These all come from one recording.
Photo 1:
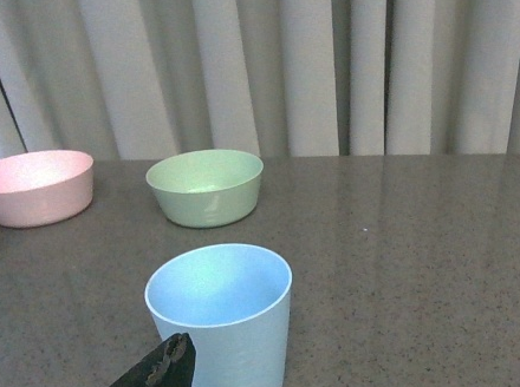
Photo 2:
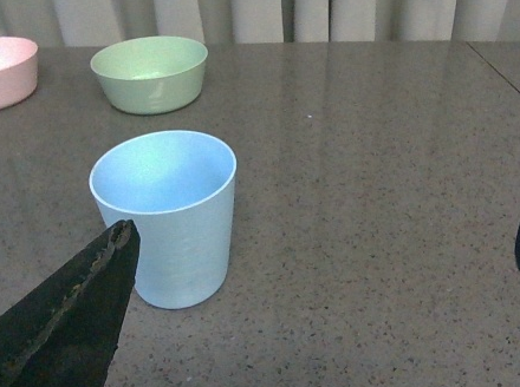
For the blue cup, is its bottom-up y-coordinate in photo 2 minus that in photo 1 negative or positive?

Positive

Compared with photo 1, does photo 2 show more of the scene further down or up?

Down

